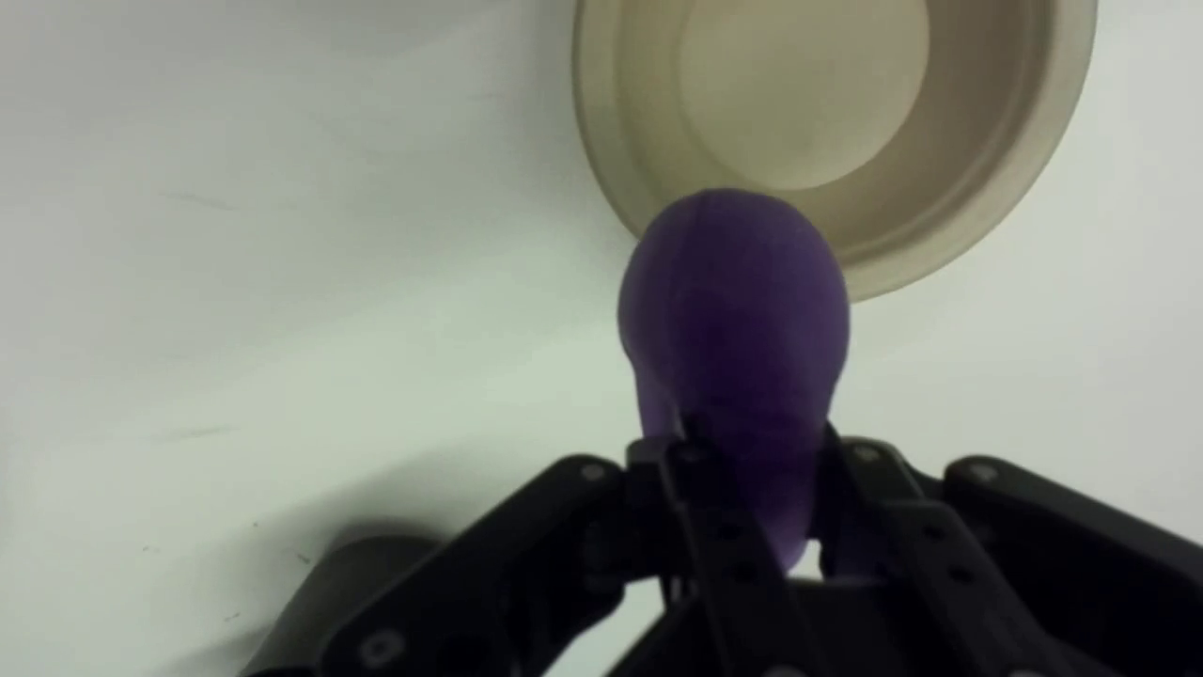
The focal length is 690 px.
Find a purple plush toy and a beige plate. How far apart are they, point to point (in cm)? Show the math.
Purple plush toy: pixel (733, 302), depth ≈ 14.3 cm
Beige plate: pixel (875, 109), depth ≈ 25.1 cm
Gap in the image plane ≈ 10.5 cm
Depth gap = 25.1 - 14.3 = 10.8 cm
Straight-line distance = √(gap in the image plane² + depth gap²) = √(10.5² + 10.8²) = 15.1 cm
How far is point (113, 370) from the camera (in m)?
0.30
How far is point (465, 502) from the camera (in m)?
0.32
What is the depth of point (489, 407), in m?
0.30
